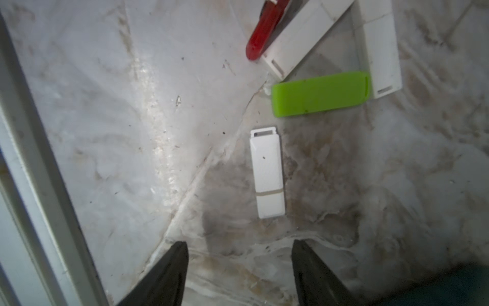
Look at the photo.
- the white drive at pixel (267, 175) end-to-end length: 6.0 centimetres
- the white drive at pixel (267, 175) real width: 1.9 centimetres
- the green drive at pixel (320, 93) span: 6.1 centimetres
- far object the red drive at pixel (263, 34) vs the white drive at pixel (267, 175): the white drive
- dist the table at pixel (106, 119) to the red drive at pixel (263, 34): 9.9 centimetres
